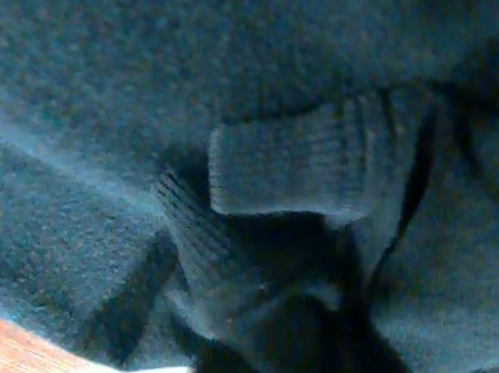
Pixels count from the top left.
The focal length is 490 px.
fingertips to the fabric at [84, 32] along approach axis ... 1.1 in
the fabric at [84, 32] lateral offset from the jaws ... 1.7 in left
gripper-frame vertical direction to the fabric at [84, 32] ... up
